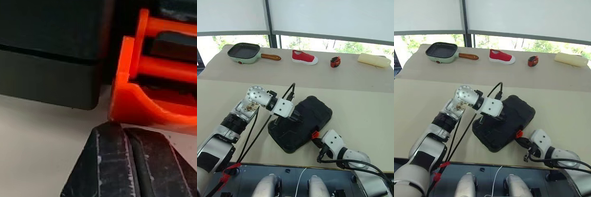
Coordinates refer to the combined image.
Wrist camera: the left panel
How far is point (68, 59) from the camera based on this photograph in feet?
0.260

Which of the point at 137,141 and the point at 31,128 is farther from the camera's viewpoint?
the point at 31,128

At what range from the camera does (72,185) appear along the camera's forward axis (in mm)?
71

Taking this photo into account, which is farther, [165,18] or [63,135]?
[63,135]

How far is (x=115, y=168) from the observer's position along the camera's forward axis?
7.0cm

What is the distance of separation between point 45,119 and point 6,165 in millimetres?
18

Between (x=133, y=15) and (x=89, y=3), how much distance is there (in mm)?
15

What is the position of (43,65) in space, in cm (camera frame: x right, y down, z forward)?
(-1.2, -0.7, 8.3)

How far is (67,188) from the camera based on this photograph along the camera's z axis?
71mm

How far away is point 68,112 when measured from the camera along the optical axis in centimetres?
11.5

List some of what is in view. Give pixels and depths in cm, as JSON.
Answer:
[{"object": "orange latch", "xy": [184, 85], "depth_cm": 8.0}]

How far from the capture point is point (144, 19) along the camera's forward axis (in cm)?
7.3

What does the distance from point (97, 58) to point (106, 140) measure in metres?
0.018

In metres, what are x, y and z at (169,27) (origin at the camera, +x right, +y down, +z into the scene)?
(0.014, -0.013, 0.074)

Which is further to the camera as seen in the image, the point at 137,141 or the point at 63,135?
the point at 63,135

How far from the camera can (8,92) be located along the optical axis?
106mm

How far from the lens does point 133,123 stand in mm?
90

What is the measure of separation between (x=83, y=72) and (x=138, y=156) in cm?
2.1
